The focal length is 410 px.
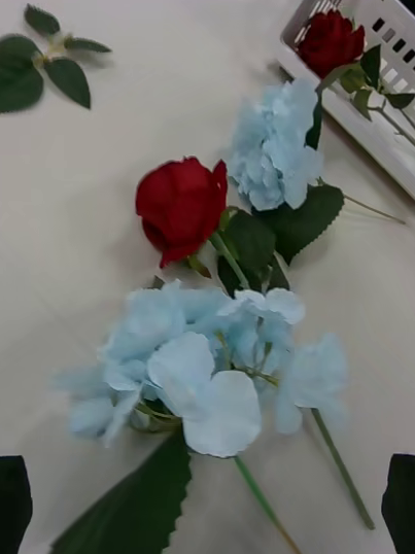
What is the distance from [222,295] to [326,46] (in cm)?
41.8

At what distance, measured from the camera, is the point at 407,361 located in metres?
0.410

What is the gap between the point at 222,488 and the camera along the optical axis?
0.873ft

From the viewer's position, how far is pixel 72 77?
36.3 cm

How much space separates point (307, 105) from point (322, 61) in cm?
20.7

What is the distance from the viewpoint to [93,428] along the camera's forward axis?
23.2 cm

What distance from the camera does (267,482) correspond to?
0.282 meters

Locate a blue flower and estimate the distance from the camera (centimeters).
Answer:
(207,370), 20.2 centimeters

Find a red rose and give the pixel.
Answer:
[182,207]

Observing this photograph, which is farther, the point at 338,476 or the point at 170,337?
the point at 338,476

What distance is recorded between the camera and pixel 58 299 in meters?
0.272

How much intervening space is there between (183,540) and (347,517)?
0.132 meters

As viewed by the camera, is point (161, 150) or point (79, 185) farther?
point (161, 150)

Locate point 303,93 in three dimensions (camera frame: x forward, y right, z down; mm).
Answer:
(362, 87, -168)

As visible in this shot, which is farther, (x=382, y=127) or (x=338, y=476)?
(x=382, y=127)

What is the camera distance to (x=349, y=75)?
0.578m

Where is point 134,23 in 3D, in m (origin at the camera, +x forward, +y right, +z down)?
(0.461, -0.085, -0.297)

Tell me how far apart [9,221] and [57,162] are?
0.070 metres

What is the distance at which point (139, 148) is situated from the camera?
0.371 metres
